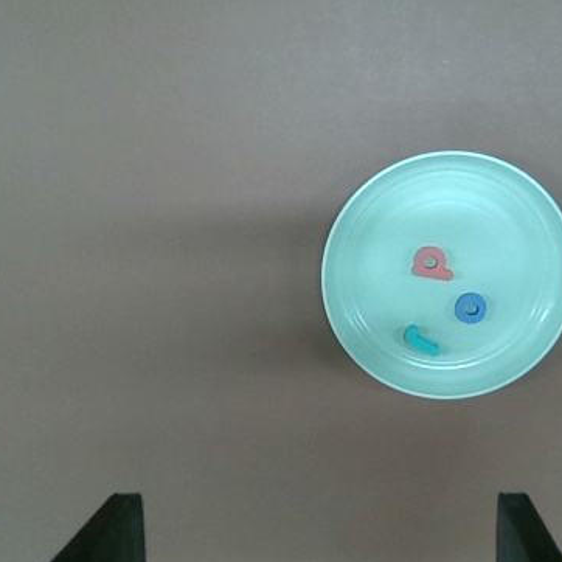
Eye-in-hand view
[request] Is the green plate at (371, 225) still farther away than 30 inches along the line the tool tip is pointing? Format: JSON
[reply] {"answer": false}
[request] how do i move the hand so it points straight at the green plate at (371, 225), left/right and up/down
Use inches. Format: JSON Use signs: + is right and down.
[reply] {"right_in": 0.7, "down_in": -3.0}
